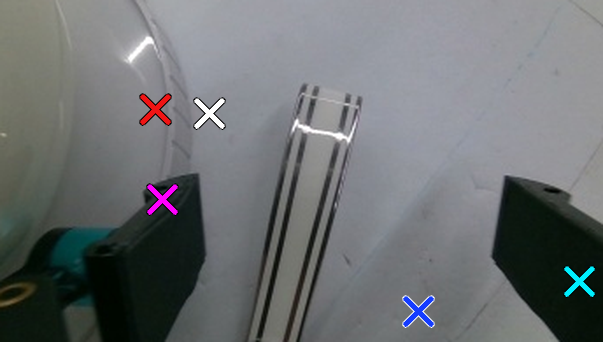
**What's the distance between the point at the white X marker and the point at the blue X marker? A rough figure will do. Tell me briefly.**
It comes to 9cm.

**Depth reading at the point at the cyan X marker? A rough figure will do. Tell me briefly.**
Roughly 7cm from the viewpoint.

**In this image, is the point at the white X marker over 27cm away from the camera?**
No.

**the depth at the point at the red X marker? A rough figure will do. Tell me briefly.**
The depth is 11cm.

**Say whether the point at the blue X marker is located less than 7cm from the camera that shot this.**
No.

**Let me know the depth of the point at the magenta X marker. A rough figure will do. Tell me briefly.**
I'd say 8cm.

